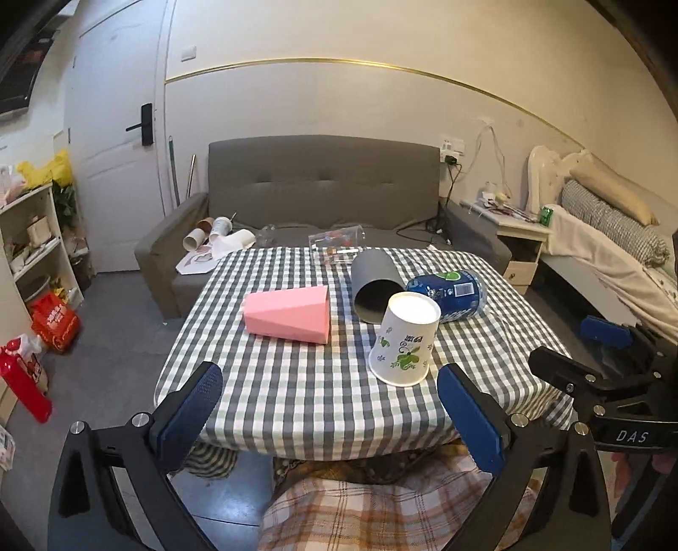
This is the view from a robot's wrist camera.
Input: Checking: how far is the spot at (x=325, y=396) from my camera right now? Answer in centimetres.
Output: 24.7 centimetres or so.
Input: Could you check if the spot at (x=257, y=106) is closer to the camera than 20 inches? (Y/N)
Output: N.
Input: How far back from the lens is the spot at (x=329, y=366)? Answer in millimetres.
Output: It's roughly 279 millimetres from the lens.
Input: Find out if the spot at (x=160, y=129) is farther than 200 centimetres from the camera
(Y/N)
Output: N.
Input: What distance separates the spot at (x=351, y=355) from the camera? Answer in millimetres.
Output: Around 295 millimetres.
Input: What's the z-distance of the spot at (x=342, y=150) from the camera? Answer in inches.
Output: The camera is 42.8 inches from the spot at (x=342, y=150).
